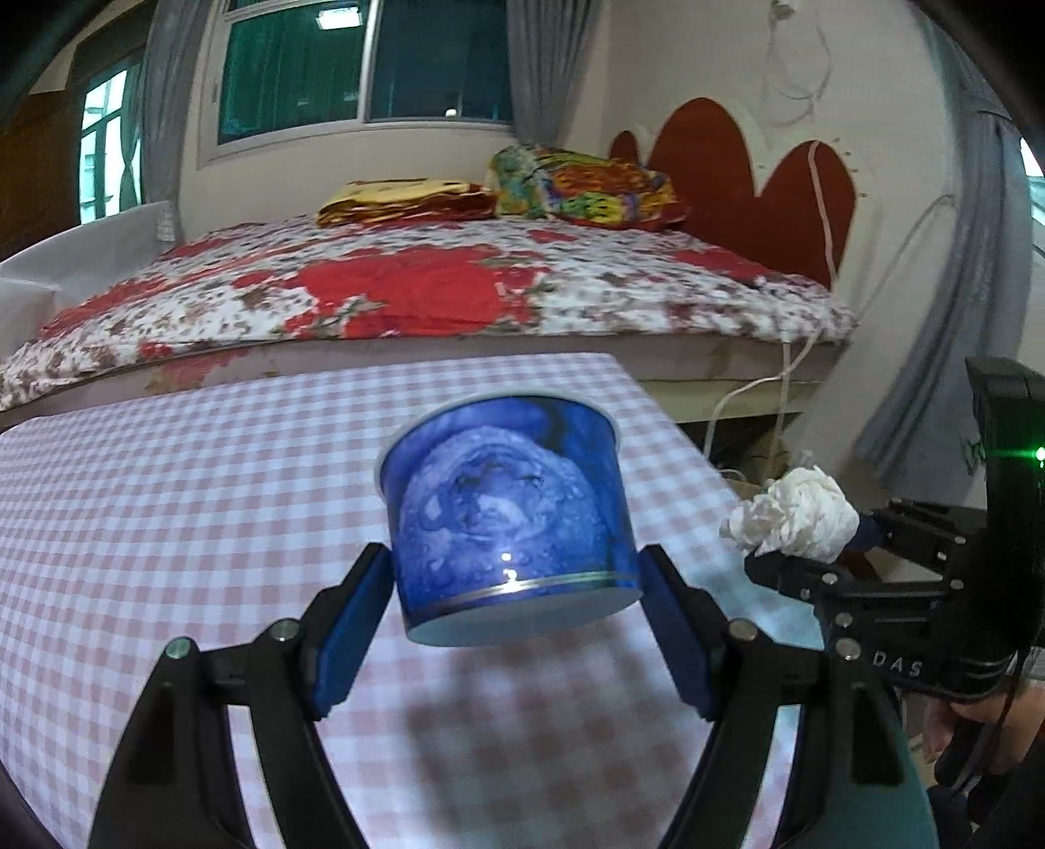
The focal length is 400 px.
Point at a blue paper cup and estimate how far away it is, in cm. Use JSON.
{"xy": [513, 541], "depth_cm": 8.2}
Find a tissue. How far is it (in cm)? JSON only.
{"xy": [803, 517], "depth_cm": 13.2}
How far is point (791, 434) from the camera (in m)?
0.898
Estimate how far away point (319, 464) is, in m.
0.307
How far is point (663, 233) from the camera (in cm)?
116.0
